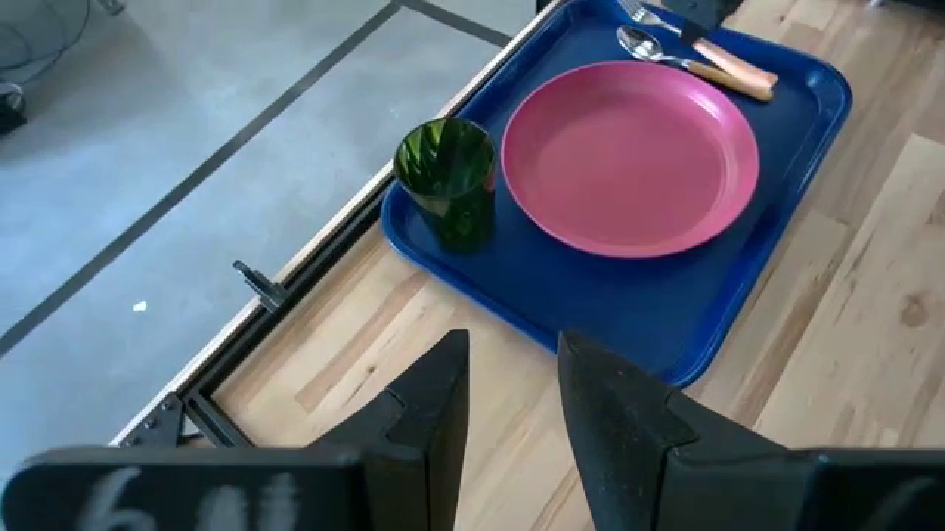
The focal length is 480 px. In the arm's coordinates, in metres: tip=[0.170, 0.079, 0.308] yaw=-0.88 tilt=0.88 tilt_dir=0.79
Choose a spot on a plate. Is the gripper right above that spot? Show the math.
Plate: pixel (631, 168)
Going straight down, the gripper lands at: (537, 491)
Error right in the picture ≈ 0.118 m
Error up in the picture ≈ 0.311 m
Picture right, in the arm's axes = (cos(yaw), sin(yaw)) = (cos(-0.88), sin(-0.88)) = (0.637, -0.771)
Picture up, in the arm's axes = (-sin(yaw), cos(yaw)) = (0.771, 0.637)
Move = error right × picture right + error up × picture up = 0.118 × (0.637, -0.771) + 0.311 × (0.771, 0.637) = (0.315, 0.107) m
Target = tip + move = (0.170, 0.079) + (0.315, 0.107) = (0.485, 0.186) m
Length of the move = √(0.315² + 0.107²) = 0.333 m
Lined up (within 0.02 m)? 0.333 ≥ 0.02, so no
